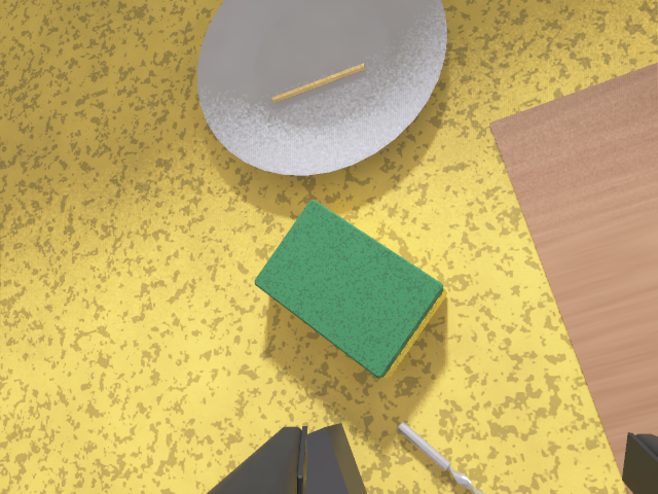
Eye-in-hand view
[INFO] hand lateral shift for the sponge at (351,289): Left 2.1 centimeters
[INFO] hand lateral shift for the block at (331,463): Left 3.1 centimeters
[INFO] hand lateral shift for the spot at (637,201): Right 12.8 centimeters
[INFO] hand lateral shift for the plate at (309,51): Left 4.5 centimeters
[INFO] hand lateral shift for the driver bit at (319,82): Left 3.9 centimeters
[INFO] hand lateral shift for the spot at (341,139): Left 2.5 centimeters
